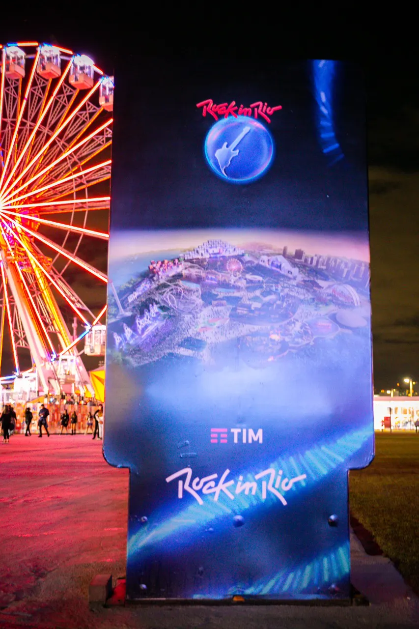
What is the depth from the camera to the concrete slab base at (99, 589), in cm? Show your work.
Edge pixels: (101, 574), (101, 605)
Physical span across the line of sight: about 21.2 cm
Span in the image = 605 - 574 = 31 px
Focal length: about 650 px
Distance from the camera = focal length * physical span / span in the image = 650 * 21.2 / 31 = 444.5 cm
